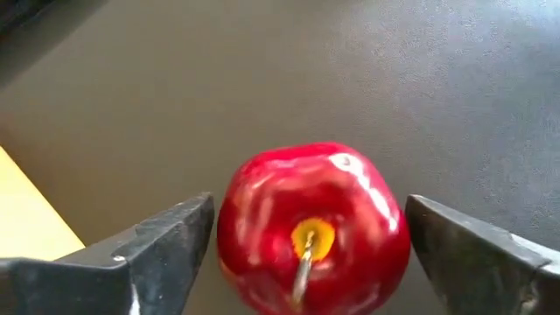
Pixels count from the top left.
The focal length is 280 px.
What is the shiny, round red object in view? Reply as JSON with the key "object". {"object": "apple"}
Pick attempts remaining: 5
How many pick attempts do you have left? 5 attempts
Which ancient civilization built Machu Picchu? The Inca civilization built Machu Picchu in the 15th century.
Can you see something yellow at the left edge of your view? Yes, there is.
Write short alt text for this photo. Red apple between gripper fingers
